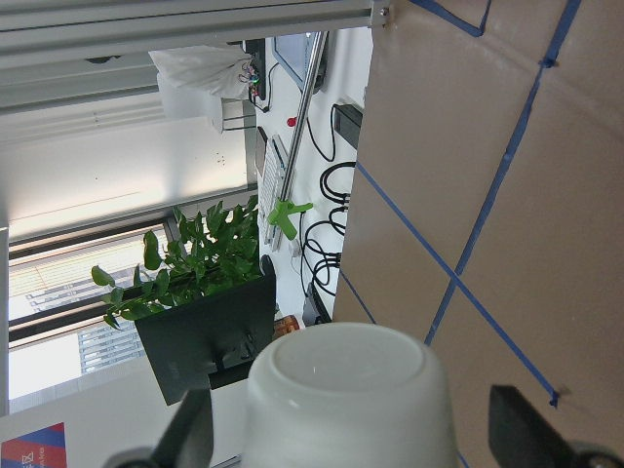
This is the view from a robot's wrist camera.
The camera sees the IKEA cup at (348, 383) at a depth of twelve centimetres.
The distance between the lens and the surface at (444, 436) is thirteen centimetres.
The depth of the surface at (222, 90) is one hundred fifty-four centimetres.
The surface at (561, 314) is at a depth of thirty-nine centimetres.
